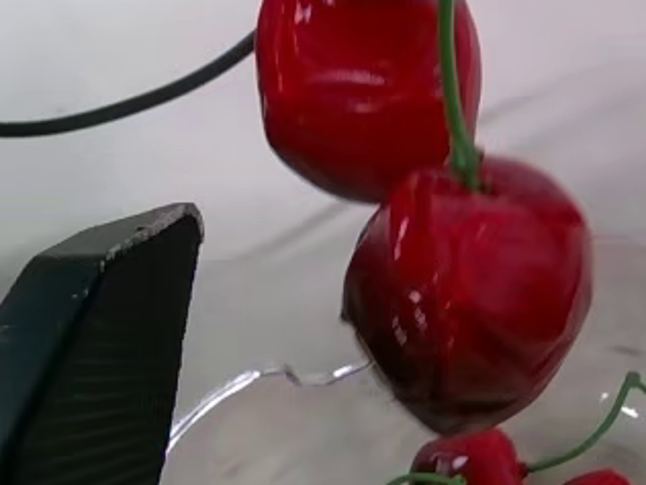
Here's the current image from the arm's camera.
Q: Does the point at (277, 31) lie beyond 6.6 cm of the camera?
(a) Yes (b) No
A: a
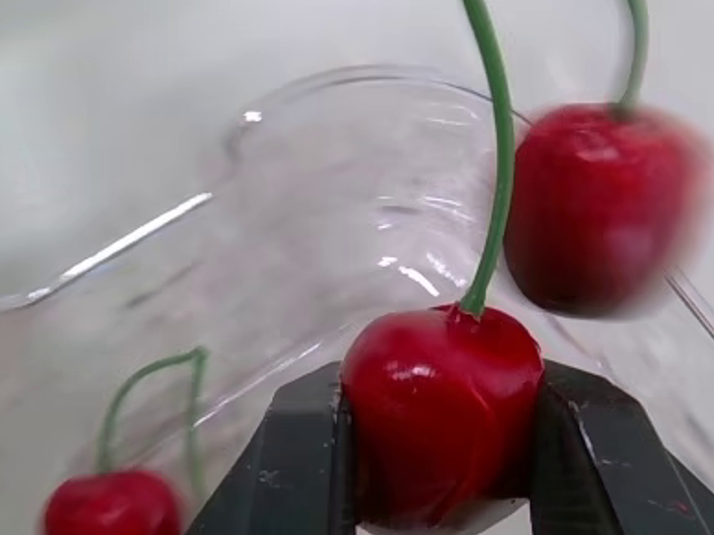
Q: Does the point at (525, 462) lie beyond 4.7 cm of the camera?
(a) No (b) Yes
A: b
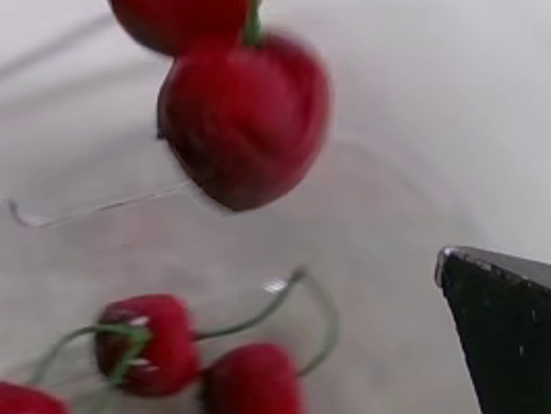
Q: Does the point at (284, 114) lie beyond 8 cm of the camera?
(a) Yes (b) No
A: a
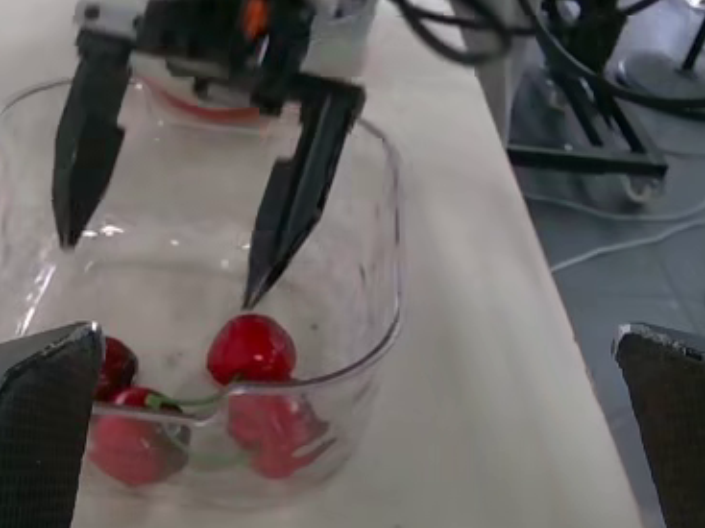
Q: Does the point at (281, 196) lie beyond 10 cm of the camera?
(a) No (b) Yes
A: b
